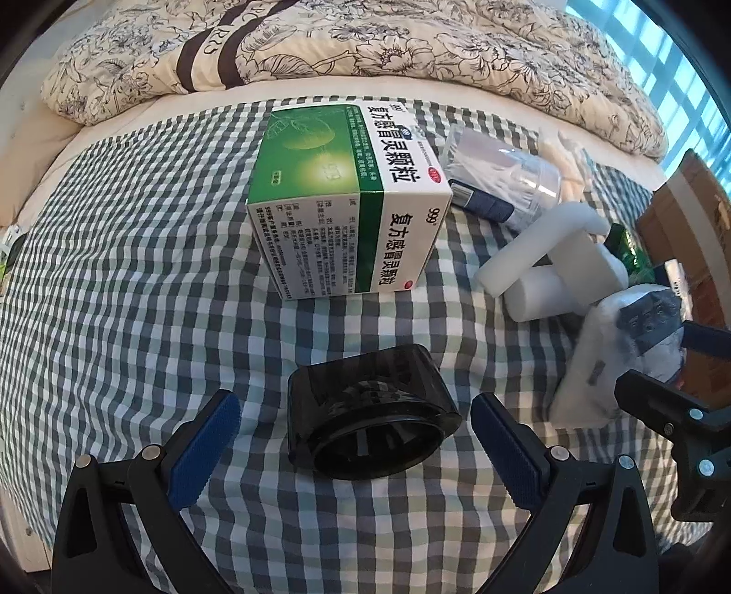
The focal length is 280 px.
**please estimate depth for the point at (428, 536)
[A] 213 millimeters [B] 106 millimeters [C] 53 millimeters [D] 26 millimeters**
B

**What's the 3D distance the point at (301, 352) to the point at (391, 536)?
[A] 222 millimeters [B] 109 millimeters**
B

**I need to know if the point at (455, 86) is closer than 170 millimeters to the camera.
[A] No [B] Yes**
A

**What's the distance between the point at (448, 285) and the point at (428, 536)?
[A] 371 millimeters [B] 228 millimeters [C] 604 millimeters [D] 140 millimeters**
D

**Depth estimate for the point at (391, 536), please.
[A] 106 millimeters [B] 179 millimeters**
A

